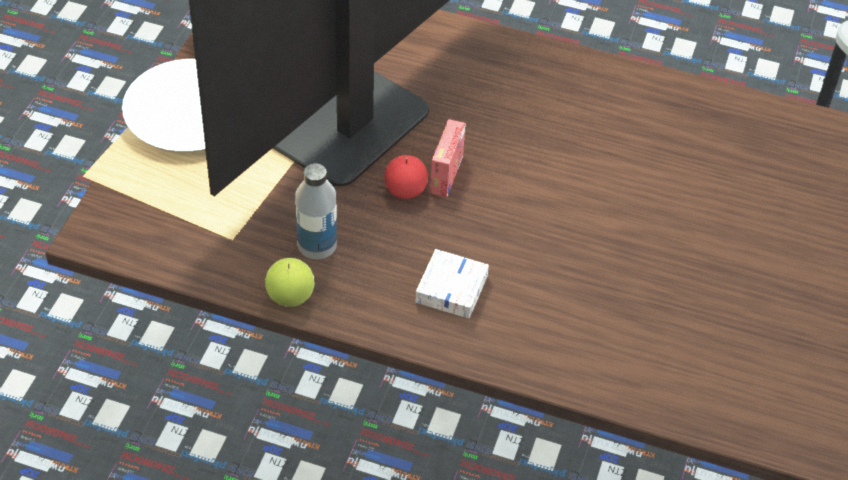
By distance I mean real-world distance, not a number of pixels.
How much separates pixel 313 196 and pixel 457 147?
259mm

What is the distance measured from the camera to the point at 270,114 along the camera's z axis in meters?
2.088

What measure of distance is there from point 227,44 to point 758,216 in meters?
0.811

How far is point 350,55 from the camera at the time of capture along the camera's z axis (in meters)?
2.131

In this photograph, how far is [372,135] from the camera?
2262 mm

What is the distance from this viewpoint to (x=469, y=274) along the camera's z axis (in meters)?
2.079

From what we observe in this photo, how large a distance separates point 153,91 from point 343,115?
30.5 centimetres

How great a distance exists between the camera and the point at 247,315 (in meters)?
2.061

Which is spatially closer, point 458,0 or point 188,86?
point 188,86

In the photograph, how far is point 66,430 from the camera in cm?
287.7

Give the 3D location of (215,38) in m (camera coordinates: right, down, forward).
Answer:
(-0.258, -0.250, 1.888)

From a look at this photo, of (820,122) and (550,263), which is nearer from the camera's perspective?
(550,263)

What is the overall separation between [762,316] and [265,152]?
2.369 ft

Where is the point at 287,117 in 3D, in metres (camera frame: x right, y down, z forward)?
(-0.191, -0.171, 2.130)

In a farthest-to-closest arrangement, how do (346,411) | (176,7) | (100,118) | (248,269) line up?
(176,7) > (100,118) > (346,411) > (248,269)

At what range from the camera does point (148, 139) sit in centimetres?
222.8

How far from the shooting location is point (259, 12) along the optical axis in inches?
76.32
